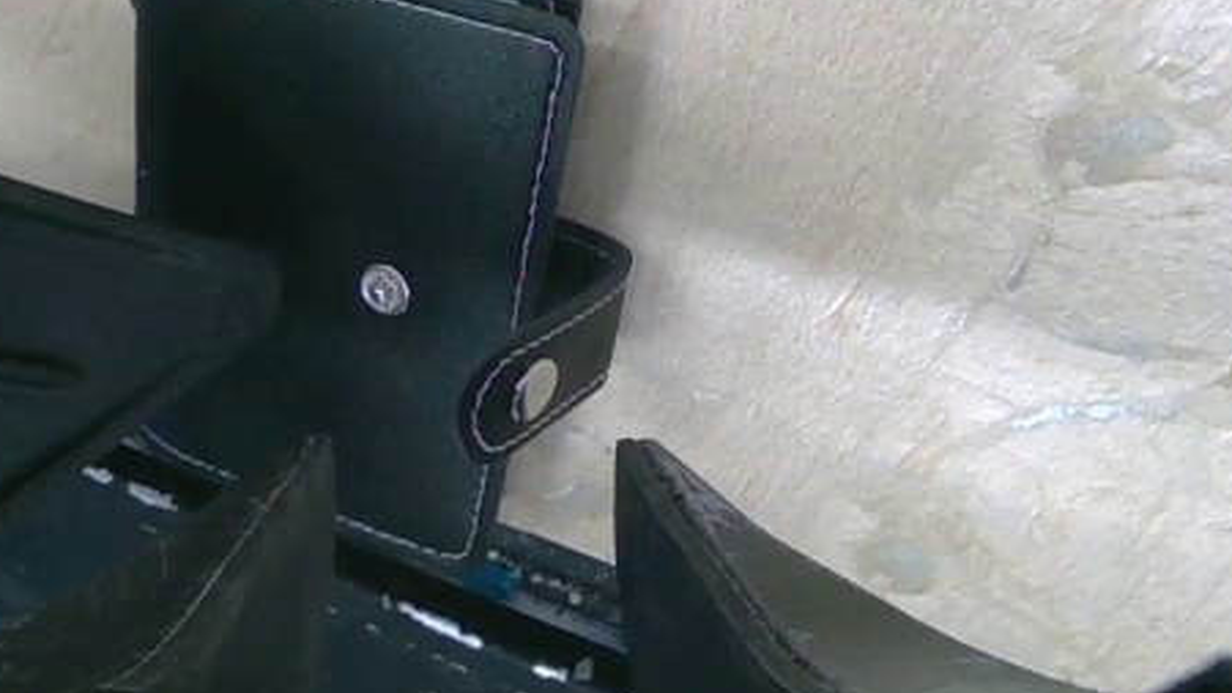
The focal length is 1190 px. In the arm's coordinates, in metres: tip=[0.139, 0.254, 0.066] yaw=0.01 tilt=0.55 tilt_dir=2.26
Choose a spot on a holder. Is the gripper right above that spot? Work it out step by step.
Holder: at (354, 179)
Going straight down, the gripper lands at: (547, 368)
Gap right in the picture ≈ -0.037 m
Gap up in the picture ≈ 0.020 m
Picture right, in the arm's axes = (cos(yaw), sin(yaw)) = (cos(0.01), sin(0.01)) = (1.000, 0.010)
Picture up, in the arm's axes = (-sin(yaw), cos(yaw)) = (-0.010, 1.000)
Move = gap right · picture right + gap up · picture up = -0.037 · (1.000, 0.010) + 0.020 · (-0.010, 1.000) = (-0.037, 0.020) m
New position = tip + move = (0.139, 0.254) + (-0.037, 0.020) = (0.102, 0.274) m
Distance to move = √((-0.037)² + 0.020²) = 0.042 m
Lined up (within 0.02 m)? 0.042 ≥ 0.02, so no
